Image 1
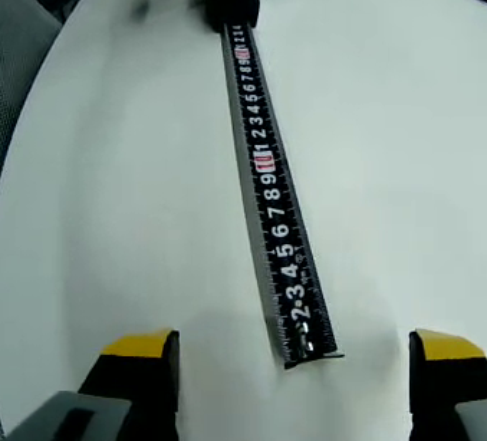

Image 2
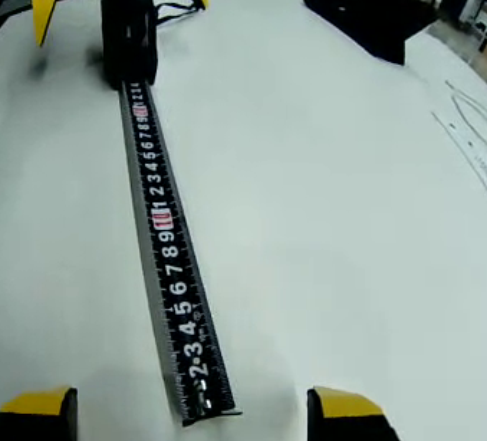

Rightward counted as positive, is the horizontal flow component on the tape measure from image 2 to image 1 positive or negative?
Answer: Positive.
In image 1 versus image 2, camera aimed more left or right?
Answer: Left.
